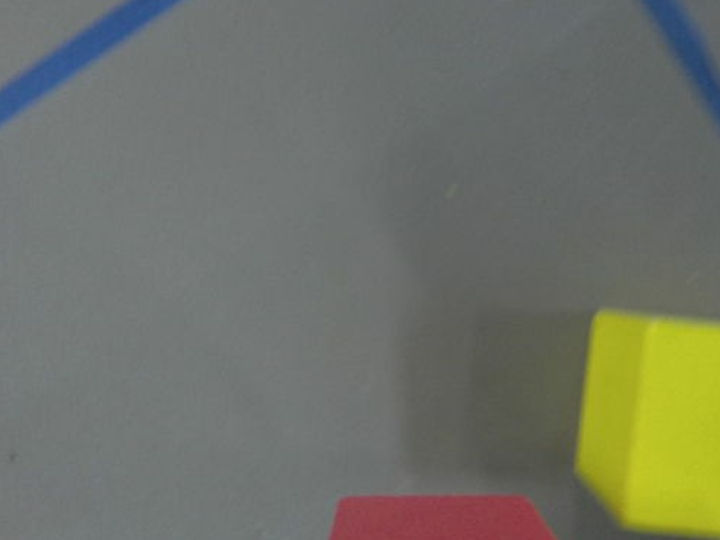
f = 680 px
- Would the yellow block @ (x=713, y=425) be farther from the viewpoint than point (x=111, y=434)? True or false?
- False
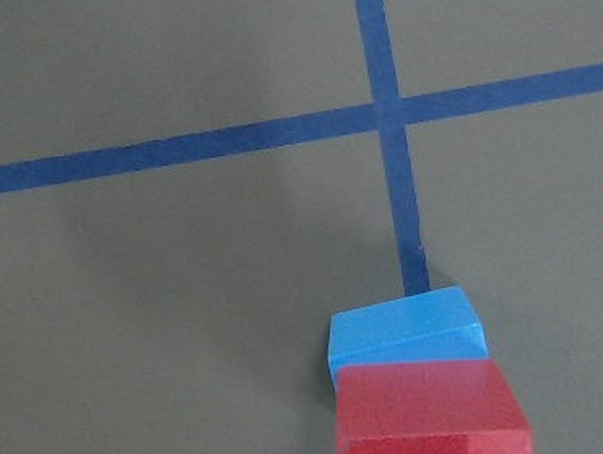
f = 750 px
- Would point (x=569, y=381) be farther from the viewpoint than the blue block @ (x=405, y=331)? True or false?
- True
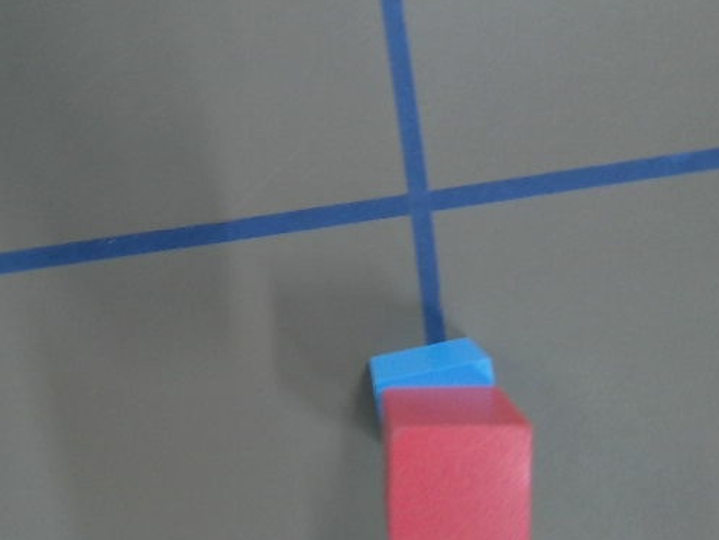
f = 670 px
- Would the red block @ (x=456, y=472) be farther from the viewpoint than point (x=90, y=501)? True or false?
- False
